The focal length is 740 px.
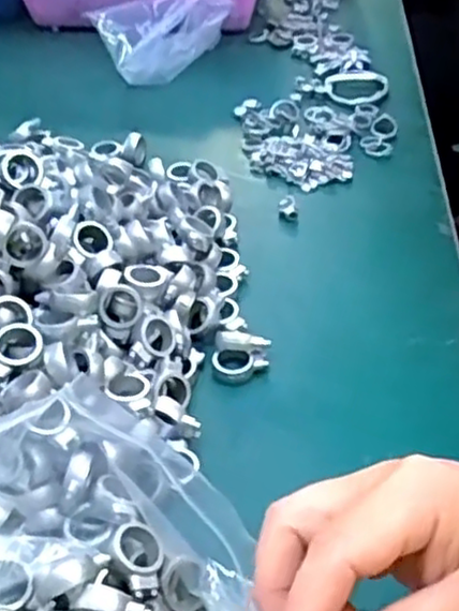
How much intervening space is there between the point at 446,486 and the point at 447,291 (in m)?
0.288

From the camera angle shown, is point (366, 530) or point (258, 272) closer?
point (366, 530)

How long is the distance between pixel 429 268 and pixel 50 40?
0.554 metres

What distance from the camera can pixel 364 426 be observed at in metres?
0.431

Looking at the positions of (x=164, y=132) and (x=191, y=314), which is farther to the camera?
(x=164, y=132)

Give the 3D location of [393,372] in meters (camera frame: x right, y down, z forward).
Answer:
(0.103, 0.043, 0.459)

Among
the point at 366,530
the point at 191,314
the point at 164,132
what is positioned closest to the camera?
the point at 366,530

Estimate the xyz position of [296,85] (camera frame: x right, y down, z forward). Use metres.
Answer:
(0.065, -0.210, 0.727)

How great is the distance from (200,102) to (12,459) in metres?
0.471

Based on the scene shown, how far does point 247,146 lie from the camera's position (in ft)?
2.174

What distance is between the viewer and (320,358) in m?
0.468

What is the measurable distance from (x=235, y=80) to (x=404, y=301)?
35.4 centimetres

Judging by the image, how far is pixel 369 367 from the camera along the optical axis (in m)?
0.464

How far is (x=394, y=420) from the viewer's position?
17.06 inches

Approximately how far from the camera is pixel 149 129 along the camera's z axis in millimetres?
689

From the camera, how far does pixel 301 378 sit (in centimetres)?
45.7

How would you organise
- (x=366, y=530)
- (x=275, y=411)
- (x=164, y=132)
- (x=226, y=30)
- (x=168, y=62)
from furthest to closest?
(x=226, y=30), (x=168, y=62), (x=164, y=132), (x=275, y=411), (x=366, y=530)

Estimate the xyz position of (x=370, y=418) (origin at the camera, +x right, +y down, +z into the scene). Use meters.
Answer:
(0.084, 0.068, 0.434)

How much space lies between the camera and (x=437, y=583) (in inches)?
9.30

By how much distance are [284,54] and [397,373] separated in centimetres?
45.8

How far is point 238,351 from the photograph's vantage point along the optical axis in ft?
1.500

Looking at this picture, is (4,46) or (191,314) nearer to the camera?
(191,314)

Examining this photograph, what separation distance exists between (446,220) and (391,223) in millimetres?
41
